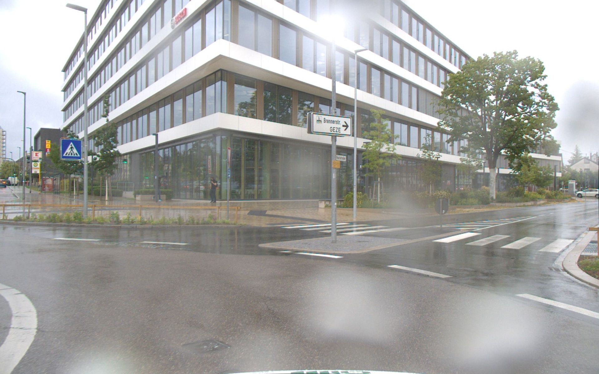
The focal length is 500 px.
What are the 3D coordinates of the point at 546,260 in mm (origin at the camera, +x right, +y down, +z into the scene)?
(5412, 1624, 11262)

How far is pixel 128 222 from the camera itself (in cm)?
1878

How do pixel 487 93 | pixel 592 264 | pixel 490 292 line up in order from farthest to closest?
pixel 487 93 → pixel 592 264 → pixel 490 292

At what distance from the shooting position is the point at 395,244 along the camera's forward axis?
45.0 feet

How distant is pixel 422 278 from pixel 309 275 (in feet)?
6.30

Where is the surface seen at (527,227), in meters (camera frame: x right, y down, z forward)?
(4.98, 0.92, 11.28)

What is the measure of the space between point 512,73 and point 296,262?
132ft

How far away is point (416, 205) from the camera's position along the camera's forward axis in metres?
29.6

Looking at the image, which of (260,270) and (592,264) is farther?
(592,264)

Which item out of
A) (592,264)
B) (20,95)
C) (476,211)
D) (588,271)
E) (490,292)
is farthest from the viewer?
(476,211)

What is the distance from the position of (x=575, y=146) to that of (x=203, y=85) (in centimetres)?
3331

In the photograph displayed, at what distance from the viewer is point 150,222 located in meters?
19.3

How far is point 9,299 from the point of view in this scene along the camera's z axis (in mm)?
6508

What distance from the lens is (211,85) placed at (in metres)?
42.8

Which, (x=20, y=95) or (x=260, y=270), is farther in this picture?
(x=20, y=95)

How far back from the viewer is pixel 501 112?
46.2 m

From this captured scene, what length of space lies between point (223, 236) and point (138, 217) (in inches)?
143

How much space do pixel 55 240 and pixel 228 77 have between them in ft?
70.2

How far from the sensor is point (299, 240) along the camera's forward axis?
14.8 m

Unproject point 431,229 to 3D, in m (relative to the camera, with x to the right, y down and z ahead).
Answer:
(4.87, 1.65, 19.23)

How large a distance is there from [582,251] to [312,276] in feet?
28.4

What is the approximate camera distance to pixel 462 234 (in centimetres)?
1758

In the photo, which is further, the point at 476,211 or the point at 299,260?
the point at 476,211
